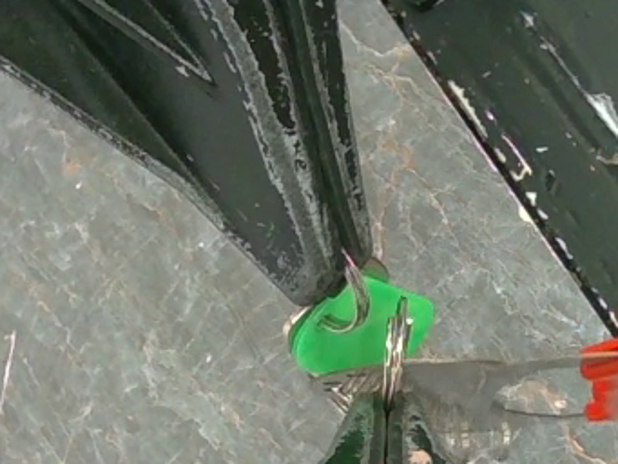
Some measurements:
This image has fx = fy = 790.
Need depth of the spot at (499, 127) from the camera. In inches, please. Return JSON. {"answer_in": 18.3}
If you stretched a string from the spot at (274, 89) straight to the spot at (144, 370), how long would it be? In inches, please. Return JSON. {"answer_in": 18.4}
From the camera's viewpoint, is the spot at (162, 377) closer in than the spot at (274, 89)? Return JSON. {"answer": false}
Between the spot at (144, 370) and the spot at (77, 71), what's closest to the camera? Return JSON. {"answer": "spot at (77, 71)"}
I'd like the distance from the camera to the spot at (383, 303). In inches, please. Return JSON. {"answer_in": 5.8}
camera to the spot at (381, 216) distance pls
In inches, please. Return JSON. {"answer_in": 19.2}
